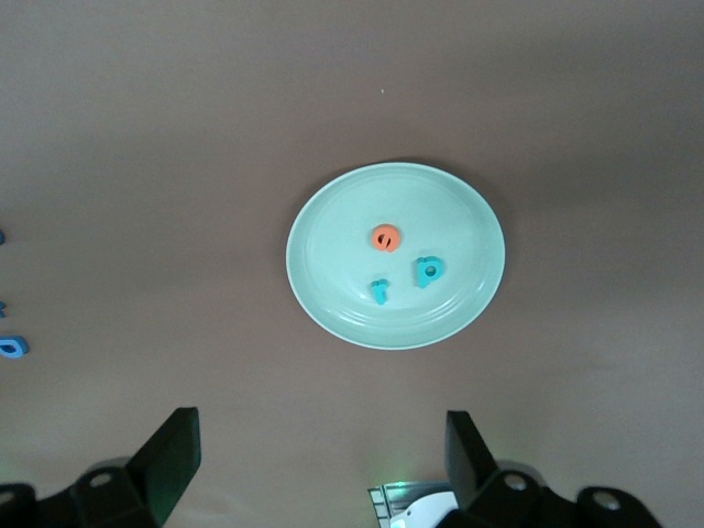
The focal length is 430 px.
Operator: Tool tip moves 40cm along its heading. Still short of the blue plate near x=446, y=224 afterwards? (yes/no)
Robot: no
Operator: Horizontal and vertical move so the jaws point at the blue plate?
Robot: right by 9.6cm; up by 7.0cm
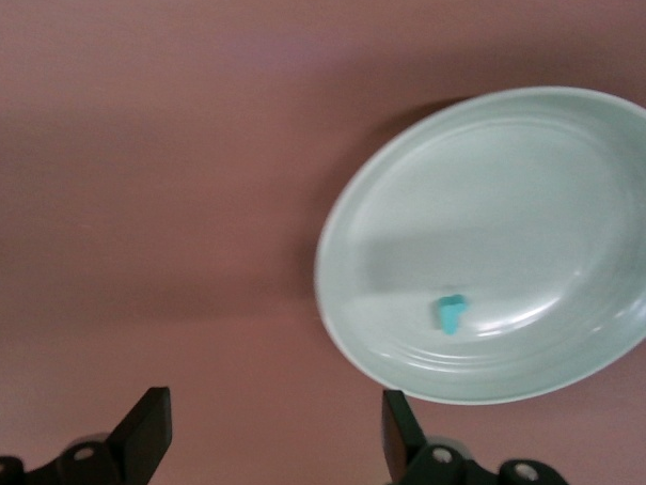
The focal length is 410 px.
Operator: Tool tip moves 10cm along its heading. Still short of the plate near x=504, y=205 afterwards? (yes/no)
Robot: no
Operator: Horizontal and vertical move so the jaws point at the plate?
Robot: right by 11.8cm; up by 7.8cm
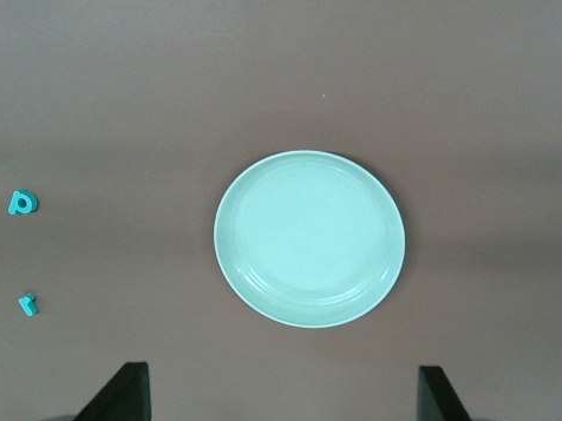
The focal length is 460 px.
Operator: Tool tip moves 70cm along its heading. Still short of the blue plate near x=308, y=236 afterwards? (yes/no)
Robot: no
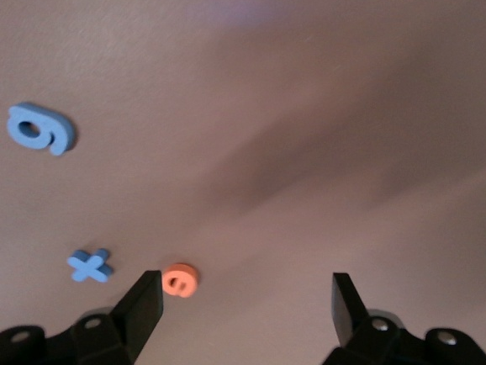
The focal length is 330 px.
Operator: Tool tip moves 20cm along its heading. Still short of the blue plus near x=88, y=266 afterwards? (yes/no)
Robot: no
